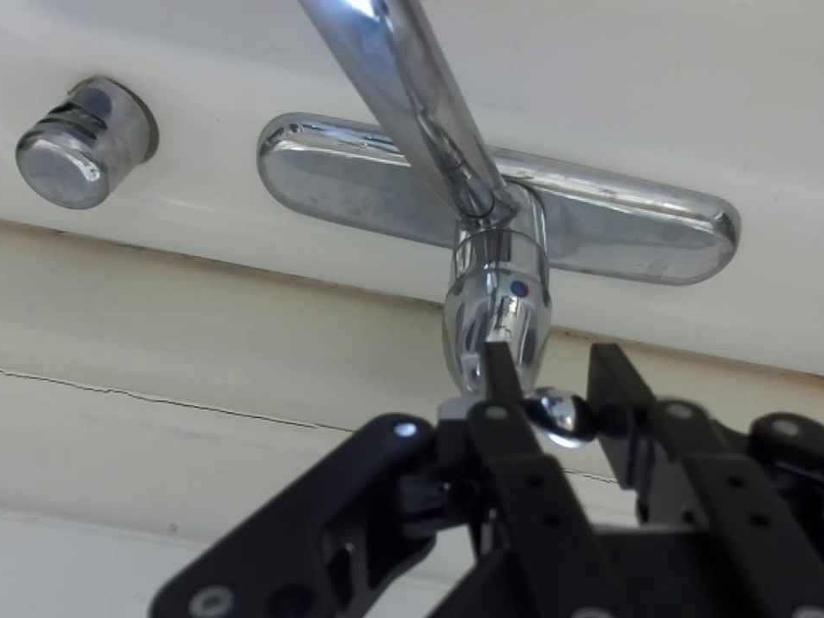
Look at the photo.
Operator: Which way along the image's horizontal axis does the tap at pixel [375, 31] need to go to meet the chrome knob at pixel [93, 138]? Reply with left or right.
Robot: Left.
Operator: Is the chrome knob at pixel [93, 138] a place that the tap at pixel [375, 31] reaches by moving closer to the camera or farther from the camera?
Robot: Farther.
